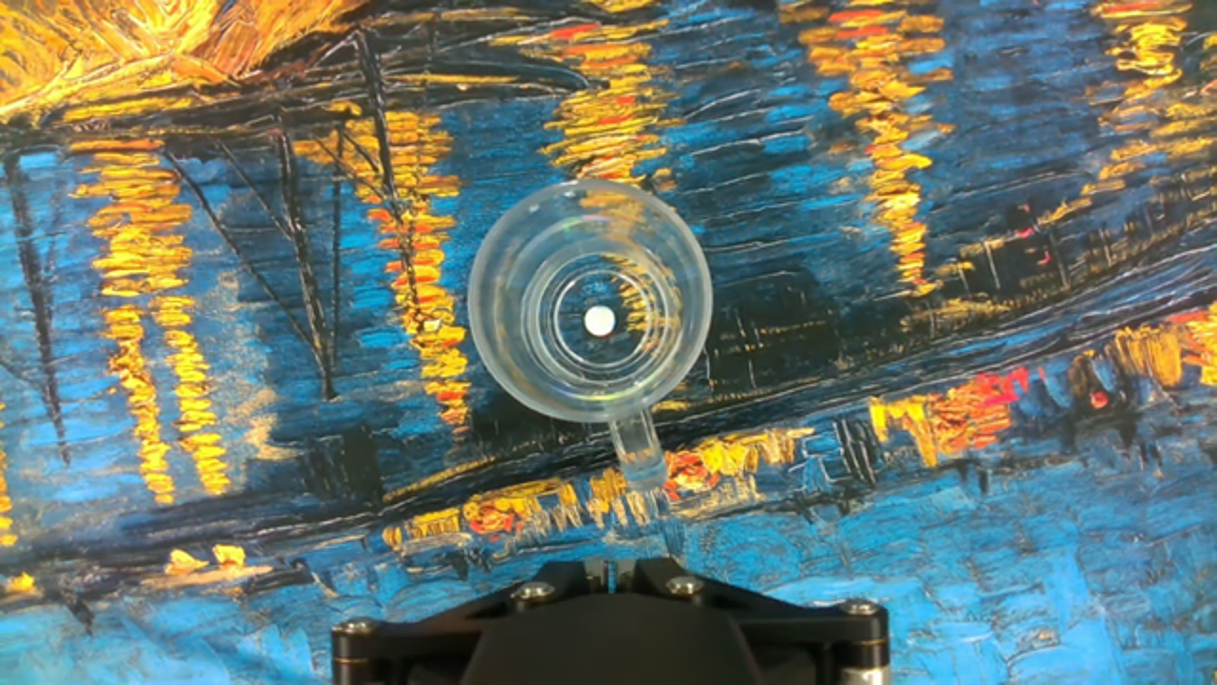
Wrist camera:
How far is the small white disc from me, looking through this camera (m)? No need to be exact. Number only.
0.45
